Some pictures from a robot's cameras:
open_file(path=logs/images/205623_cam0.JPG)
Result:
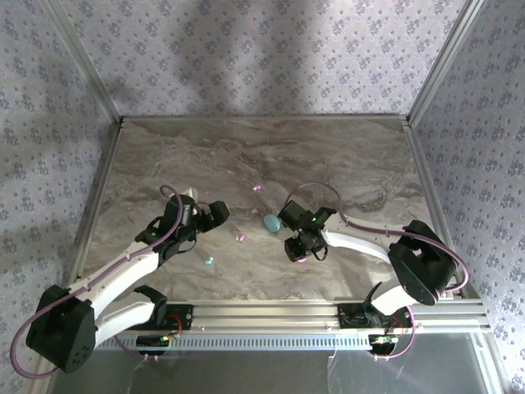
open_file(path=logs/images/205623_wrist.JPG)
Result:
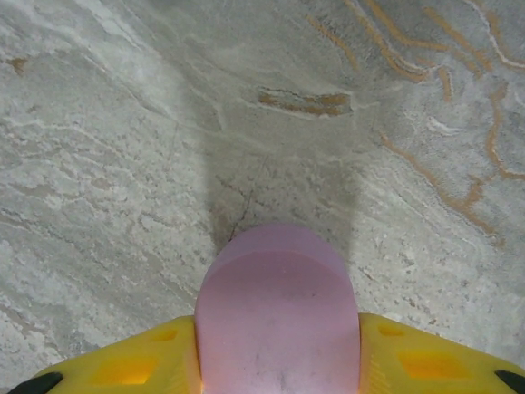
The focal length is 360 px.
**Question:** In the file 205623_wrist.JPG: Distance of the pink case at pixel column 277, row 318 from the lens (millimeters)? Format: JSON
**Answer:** {"estimate_mm": 80}

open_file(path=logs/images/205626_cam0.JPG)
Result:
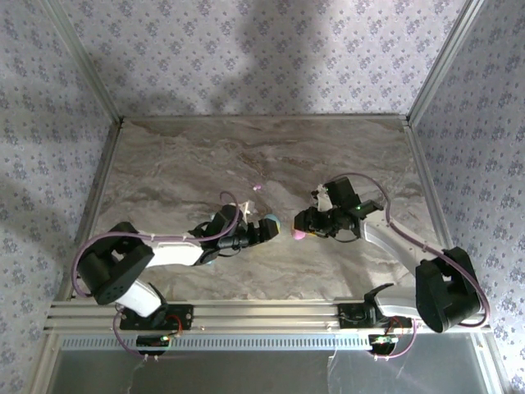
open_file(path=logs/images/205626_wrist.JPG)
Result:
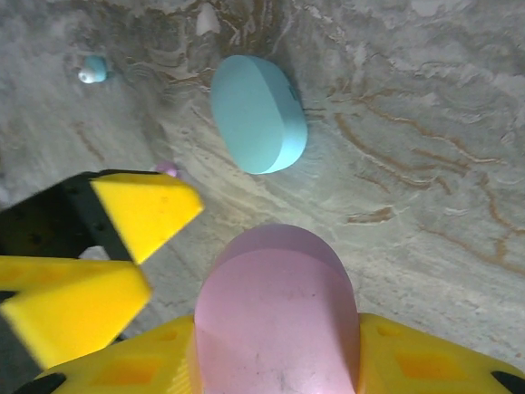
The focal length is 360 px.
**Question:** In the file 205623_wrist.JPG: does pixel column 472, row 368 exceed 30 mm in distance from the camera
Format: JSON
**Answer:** {"estimate": true}

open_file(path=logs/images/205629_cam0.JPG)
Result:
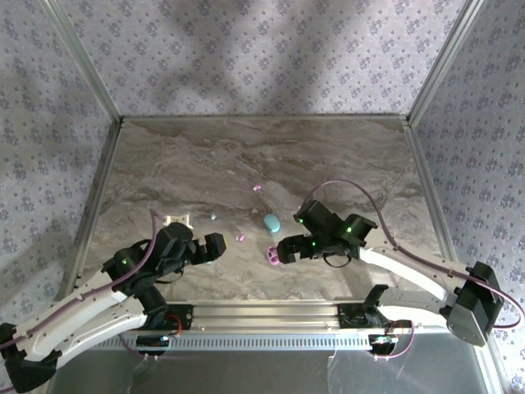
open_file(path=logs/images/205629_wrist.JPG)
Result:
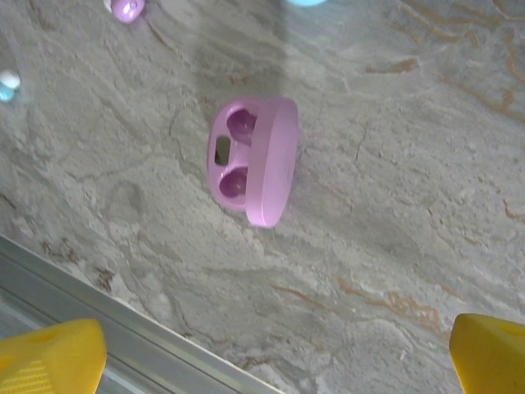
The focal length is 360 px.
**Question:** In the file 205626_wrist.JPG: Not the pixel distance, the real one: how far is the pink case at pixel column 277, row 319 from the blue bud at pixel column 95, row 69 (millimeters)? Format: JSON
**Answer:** {"estimate_mm": 289}

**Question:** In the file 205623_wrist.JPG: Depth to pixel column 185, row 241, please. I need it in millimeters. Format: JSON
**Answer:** {"estimate_mm": 106}

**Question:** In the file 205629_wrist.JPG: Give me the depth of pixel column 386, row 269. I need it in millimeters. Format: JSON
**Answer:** {"estimate_mm": 183}

